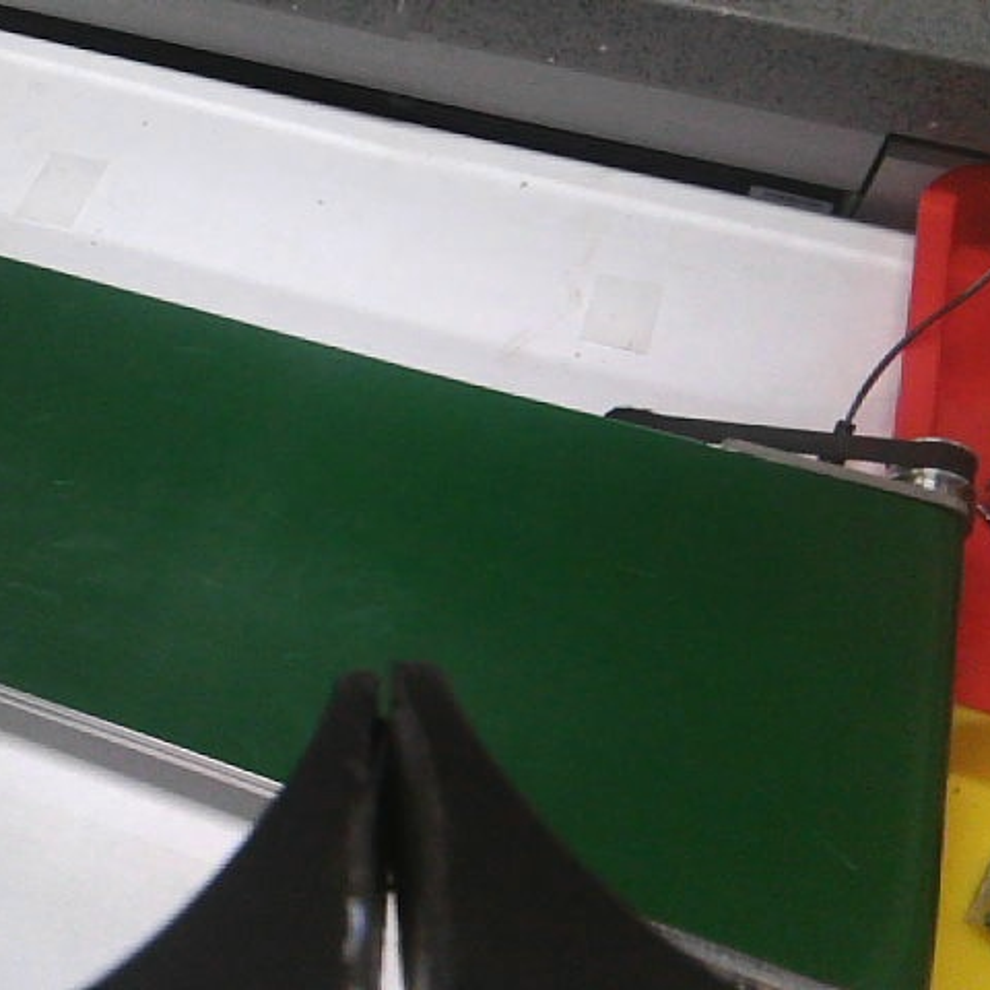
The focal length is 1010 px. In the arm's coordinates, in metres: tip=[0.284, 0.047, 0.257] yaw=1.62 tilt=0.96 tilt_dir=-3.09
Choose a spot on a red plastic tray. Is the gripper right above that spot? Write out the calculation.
Red plastic tray: at (972, 376)
Going straight down, the gripper lands at: (416, 979)
Gap right in the picture ≈ 0.235 m
Gap up in the picture ≈ 0.229 m
Picture right, in the arm's axes = (cos(yaw), sin(yaw)) = (cos(1.62), sin(1.62)) = (-0.049, 0.999)
Picture up, in the arm's axes = (-sin(yaw), cos(yaw)) = (-0.999, -0.049)
Move = gap right × picture right + gap up × picture up = 0.235 × (-0.049, 0.999) + 0.229 × (-0.999, -0.049) = (-0.240, 0.224) m
New position = tip + move = (0.284, 0.047) + (-0.240, 0.224) = (0.044, 0.271) m
Distance to move = √((-0.240)² + 0.224²) = 0.328 m
Lined up (within 0.02 m)? 0.328 ≥ 0.02, so no
